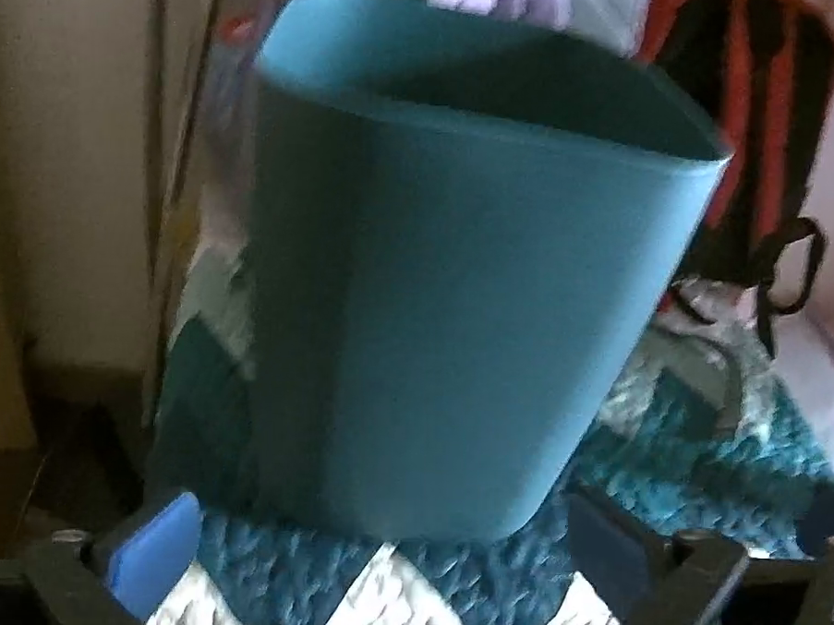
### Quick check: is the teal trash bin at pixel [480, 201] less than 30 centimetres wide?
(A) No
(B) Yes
(B) Yes

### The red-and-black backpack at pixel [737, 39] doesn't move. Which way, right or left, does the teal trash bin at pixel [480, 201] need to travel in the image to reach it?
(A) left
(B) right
(B) right

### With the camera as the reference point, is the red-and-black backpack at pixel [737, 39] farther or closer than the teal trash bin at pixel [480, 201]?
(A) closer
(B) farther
(B) farther

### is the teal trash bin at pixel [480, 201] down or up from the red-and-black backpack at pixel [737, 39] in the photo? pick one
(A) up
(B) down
(B) down

